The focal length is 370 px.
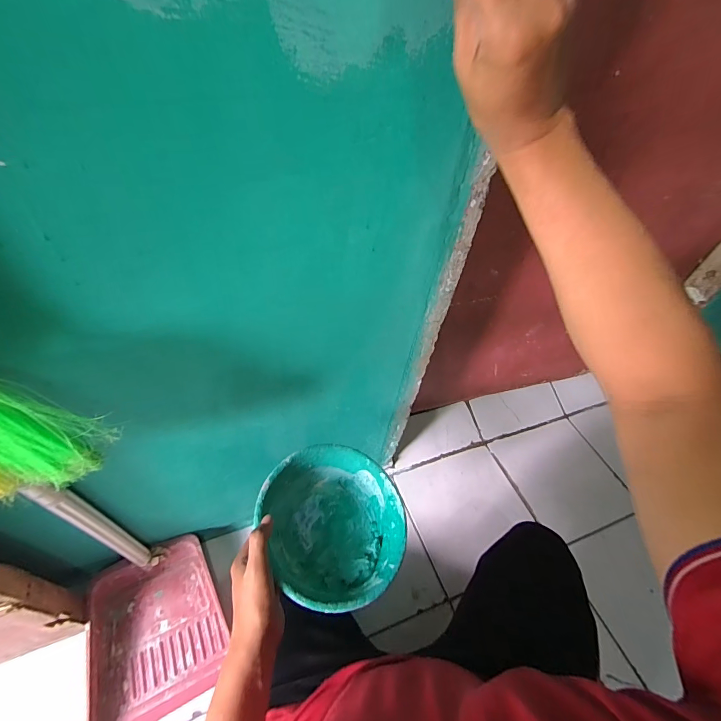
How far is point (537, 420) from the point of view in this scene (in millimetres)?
1154

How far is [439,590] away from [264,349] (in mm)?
753

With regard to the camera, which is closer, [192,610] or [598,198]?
[598,198]

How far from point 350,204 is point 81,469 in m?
0.35

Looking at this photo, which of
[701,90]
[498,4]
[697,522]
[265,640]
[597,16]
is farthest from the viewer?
[701,90]

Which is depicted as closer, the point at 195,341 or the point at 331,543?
the point at 195,341

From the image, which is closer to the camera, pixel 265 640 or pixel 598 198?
pixel 598 198

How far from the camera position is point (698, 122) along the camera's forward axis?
0.62 m

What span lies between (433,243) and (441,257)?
29mm

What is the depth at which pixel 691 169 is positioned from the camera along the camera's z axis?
69.9 cm

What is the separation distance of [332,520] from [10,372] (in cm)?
43.4

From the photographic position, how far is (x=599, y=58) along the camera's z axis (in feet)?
1.69

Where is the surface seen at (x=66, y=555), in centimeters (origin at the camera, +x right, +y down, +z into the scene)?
(-60.3, 39.7, 75.9)

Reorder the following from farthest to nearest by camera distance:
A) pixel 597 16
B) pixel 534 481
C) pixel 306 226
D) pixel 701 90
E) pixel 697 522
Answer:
1. pixel 534 481
2. pixel 701 90
3. pixel 597 16
4. pixel 306 226
5. pixel 697 522

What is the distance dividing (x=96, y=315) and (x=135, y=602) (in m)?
0.79

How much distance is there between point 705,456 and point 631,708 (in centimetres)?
16.4

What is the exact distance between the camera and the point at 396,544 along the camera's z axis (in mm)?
527

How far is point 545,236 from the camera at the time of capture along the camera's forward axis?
0.31m

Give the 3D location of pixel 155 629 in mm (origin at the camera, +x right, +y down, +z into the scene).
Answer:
(-446, 582, 819)

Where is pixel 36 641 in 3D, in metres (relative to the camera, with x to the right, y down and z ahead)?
(-0.646, 0.557, 0.742)

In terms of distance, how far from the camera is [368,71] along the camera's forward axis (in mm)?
289

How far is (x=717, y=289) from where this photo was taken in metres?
0.96

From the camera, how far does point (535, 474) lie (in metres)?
1.08
